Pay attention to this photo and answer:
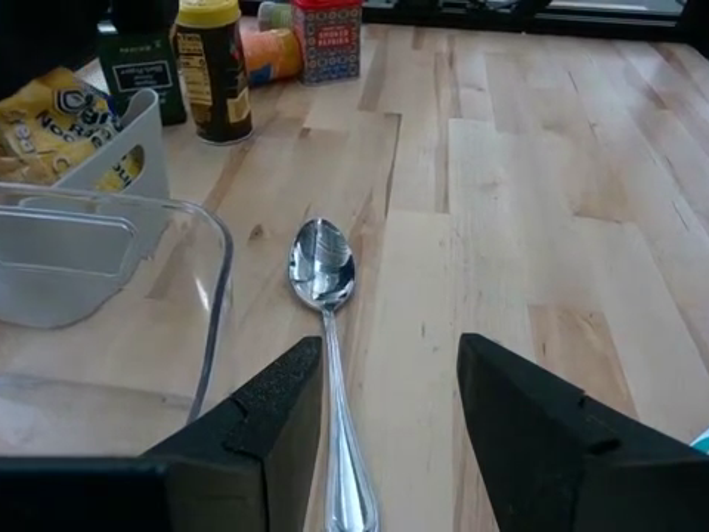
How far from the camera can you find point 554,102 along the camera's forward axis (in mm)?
481

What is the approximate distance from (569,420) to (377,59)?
0.556 m

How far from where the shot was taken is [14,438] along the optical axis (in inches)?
8.17

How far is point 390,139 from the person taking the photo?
1.366 ft

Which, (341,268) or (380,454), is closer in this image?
(380,454)

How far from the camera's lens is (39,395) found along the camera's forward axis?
223mm

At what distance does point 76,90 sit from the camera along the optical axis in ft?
0.806

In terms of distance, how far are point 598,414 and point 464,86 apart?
49.1 cm

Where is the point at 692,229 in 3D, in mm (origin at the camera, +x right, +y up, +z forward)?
(235, 25, 333)

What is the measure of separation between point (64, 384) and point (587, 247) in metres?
0.314

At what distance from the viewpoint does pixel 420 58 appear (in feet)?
1.853

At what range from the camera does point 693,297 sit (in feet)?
0.931

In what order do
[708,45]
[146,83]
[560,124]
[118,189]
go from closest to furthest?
[118,189] → [146,83] → [560,124] → [708,45]

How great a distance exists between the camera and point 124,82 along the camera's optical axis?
1.285 ft

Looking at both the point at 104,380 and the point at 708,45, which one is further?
the point at 708,45

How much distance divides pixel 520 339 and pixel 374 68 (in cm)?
38.5

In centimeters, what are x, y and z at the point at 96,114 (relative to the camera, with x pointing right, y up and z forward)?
(-14.1, 8.3, 25.8)
